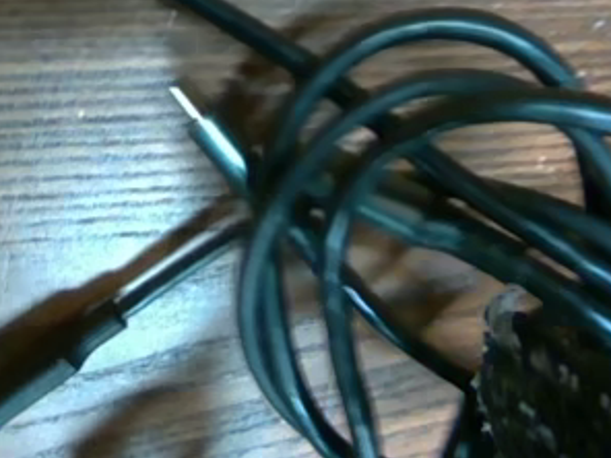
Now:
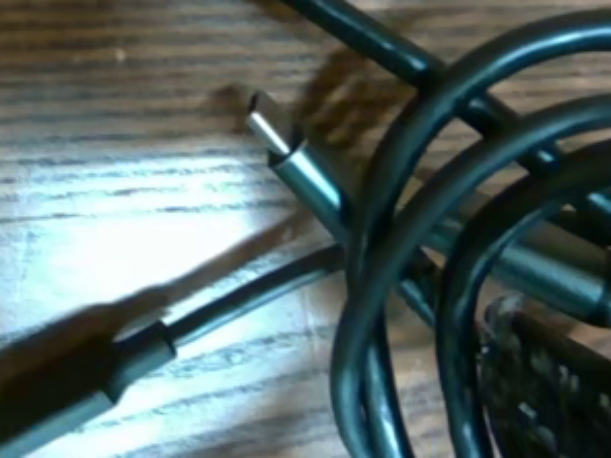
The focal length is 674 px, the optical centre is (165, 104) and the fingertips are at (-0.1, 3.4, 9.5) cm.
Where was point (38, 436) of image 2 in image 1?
[17, 401]
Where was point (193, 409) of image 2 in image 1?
[141, 372]
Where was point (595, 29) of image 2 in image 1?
[430, 22]
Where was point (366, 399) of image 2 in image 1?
[264, 320]
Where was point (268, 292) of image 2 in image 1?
[195, 264]
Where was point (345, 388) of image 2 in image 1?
[247, 311]
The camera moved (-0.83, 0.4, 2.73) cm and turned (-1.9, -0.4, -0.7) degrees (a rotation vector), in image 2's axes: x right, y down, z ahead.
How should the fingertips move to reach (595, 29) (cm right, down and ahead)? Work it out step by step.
Match in image 1: (430, 22)
Lens distortion: small
Without the rotation = (430, 22) rotated by (1.9, 0.4, 0.7) degrees = (438, 2)
Disparity in x = 438 - 595 = -157 px
Pixels from centre = 438 - 165 = 273 px
Depth = (focal length × move right - pixels from centre × move ahead) / disparity = (674 × (-0.83) - 273 × 2.73) / (-157) = (-559.42 - 745.29) / (-157) = -1304.71 / (-157) = 8.3 cm
Right of the camera = (x - centre x) × depth / focal length = (595 - 165) × 8.3 / 674 = 5.3 cm
Down from the camera = (y - centre y) × depth / focal length = (29 - 104) × 8.3 / 674 = -0.9 cm
From the fingertips = (right, down, depth) - fingertips = (5.3, -0.9, 8.3) - (-0.1, 3.4, 9.5) = (5.4, -4.3, -1.2) cm
Between the fingers? no
